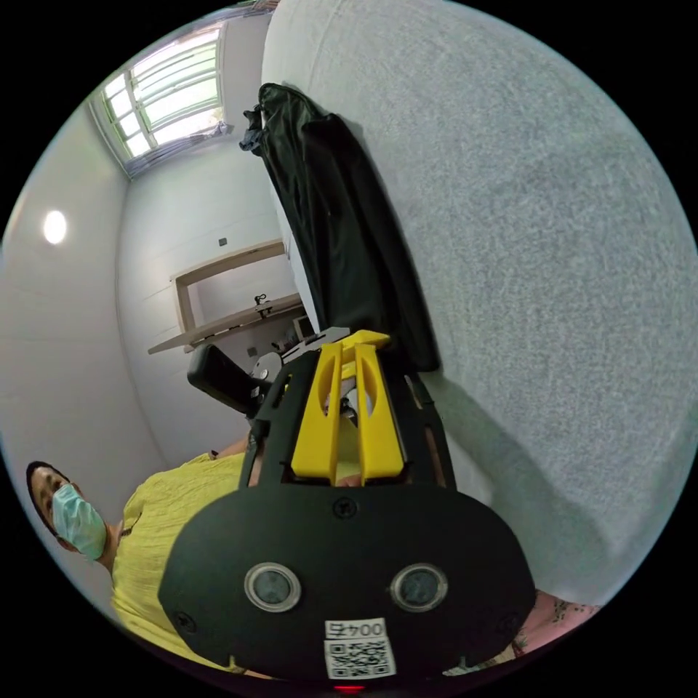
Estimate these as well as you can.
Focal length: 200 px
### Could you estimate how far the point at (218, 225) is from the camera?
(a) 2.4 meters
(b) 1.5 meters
a

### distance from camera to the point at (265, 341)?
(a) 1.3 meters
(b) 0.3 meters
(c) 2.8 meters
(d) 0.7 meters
c

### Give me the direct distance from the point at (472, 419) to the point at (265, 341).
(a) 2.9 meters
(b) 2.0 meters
a

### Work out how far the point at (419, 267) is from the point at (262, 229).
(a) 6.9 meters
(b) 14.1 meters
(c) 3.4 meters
c

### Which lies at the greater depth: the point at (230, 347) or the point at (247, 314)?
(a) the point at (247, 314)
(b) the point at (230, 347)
b

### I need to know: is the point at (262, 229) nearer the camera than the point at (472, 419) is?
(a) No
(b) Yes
a

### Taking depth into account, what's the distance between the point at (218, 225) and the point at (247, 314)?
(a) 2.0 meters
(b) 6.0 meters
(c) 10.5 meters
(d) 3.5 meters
a

